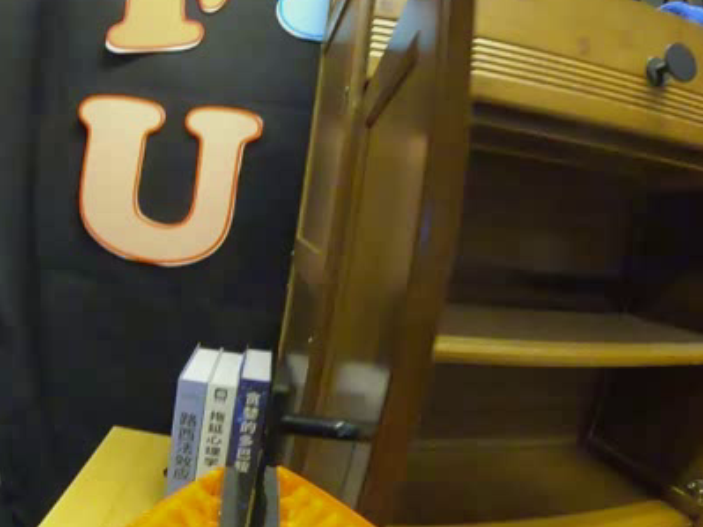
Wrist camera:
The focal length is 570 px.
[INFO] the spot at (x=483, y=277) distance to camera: 0.255 m
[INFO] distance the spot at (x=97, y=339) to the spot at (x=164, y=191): 0.106 m
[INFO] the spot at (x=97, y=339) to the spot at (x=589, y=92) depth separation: 0.159 m
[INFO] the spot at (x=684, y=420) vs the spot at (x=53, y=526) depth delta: 0.047 m
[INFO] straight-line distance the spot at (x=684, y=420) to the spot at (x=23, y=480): 0.366 m
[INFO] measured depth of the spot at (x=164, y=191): 0.295 m
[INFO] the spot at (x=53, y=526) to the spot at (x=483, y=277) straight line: 0.213 m
